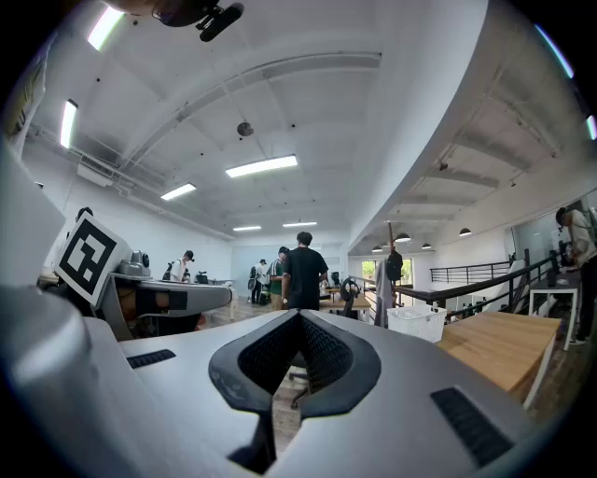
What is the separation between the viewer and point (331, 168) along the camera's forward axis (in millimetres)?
3001

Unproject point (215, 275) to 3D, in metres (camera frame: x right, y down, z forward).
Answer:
(-3.434, 1.493, 5.064)

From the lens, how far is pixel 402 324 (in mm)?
617

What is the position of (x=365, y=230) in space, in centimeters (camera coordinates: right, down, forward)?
(148.6, -20.0, 303.4)

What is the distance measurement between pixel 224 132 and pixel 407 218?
5.094 m

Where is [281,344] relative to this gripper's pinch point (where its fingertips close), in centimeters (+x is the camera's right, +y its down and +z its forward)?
(-0.5, 1.6, -2.7)

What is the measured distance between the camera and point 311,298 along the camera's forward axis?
5.312 feet

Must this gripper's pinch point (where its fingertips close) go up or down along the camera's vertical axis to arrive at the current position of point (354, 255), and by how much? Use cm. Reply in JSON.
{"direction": "down", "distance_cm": 60.0}

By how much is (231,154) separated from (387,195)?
3000 millimetres

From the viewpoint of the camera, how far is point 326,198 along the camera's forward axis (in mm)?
4152

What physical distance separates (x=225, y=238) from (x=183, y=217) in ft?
6.756

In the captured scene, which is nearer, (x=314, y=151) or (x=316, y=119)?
(x=316, y=119)

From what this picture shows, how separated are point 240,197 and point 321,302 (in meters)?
3.749

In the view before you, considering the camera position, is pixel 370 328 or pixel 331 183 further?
pixel 331 183

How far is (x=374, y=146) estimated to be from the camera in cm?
181.8

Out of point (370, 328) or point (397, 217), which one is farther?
point (397, 217)

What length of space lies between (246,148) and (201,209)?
3.544m

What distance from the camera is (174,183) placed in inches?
123.72

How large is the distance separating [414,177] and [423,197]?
2.529 metres

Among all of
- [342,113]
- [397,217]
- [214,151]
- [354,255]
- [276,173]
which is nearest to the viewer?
[342,113]

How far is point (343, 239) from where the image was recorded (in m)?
5.348

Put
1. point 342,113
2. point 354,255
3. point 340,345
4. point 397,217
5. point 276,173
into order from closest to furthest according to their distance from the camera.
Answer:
point 340,345 < point 342,113 < point 276,173 < point 397,217 < point 354,255

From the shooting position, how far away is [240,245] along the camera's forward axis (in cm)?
593.6

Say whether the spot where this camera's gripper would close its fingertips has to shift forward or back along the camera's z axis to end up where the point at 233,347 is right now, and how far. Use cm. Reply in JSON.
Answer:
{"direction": "back", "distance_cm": 5.2}

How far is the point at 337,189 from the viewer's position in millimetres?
3742

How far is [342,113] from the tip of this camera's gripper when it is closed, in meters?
2.742

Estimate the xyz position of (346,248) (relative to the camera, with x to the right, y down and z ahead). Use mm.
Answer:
(1796, 385, 5270)
